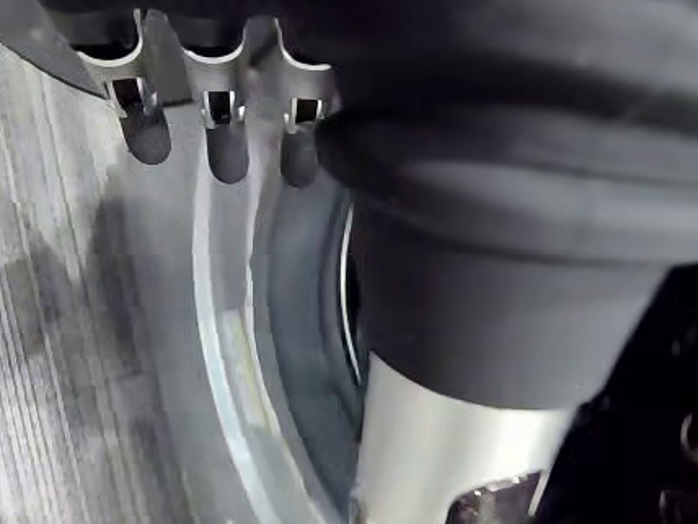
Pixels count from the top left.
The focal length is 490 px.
Prompt: Report the depth value at the spot at (x=481, y=328). [mm] Roughly is fine. Just the number.
Response: 73

Prompt: Estimate, in the real 3D scene, the distance from the spot at (x=379, y=232) to the spot at (x=571, y=337). [mm] Roughly is fine. Just the number.
Response: 33

Prompt: How far back from the lens is the spot at (x=483, y=449) in mm? Roughly is fine. Just the number.
Response: 84

Prompt: Please tell me the depth of the spot at (x=415, y=382) as seen from the camera. [mm] Roughly is fine. Just the number.
Response: 83

Prompt: Say the depth of the spot at (x=571, y=337). [mm] Roughly is fine. Just the number.
Response: 74

Prompt: Guess how far the spot at (x=442, y=312) is from the lens. [mm] Roughly is fine. Just the number.
Response: 75

Prompt: How far into the scene is the spot at (x=441, y=488), counting from the camera in mm? Roughly is fine. Just the number.
Response: 98

Prompt: How far apart are the spot at (x=415, y=382) and the spot at (x=481, y=328) in real space, point to point in mm? Roughly is fine. Just the number.
Response: 17

